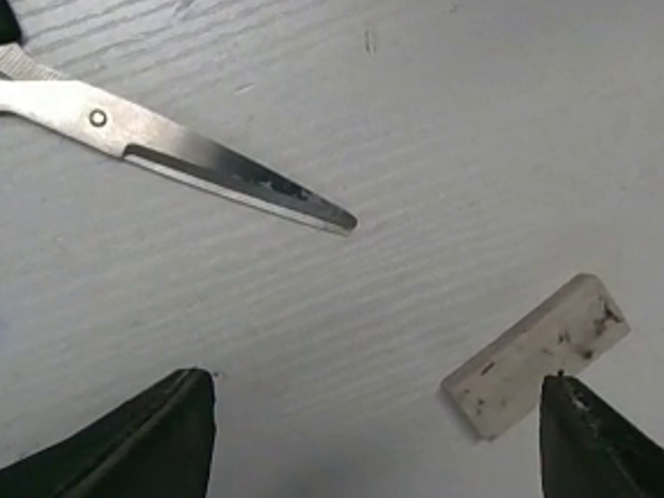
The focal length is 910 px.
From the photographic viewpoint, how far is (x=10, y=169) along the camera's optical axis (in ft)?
0.770

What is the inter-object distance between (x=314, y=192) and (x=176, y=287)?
0.045m

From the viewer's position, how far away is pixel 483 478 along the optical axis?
10.45 inches

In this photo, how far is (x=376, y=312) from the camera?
255mm

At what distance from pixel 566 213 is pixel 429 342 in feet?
0.181

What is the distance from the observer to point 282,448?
0.254 m

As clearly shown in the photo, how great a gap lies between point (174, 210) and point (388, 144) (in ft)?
0.199

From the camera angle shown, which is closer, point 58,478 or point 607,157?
point 58,478

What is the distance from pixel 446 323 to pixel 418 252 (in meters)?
0.022

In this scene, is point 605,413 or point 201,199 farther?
point 201,199

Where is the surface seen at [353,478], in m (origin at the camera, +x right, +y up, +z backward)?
(0.007, -0.066, -0.258)

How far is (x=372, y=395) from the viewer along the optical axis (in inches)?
10.12

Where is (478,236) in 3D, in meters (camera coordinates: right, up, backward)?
(0.042, 0.004, -0.258)

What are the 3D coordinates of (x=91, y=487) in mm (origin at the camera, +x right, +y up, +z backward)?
(-25, -25, -96)

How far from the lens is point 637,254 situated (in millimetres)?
268

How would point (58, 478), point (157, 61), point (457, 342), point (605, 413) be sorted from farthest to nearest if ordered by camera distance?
point (457, 342), point (157, 61), point (605, 413), point (58, 478)

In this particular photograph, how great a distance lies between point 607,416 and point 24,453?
17.4cm

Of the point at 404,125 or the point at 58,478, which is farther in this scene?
the point at 404,125

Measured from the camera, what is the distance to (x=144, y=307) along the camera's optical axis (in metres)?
0.244

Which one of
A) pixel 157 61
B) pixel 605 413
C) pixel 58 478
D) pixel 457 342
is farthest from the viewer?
pixel 457 342

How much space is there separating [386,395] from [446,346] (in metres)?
0.022

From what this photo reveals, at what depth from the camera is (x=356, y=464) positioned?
25.8 centimetres

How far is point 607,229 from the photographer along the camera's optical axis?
26.5 centimetres
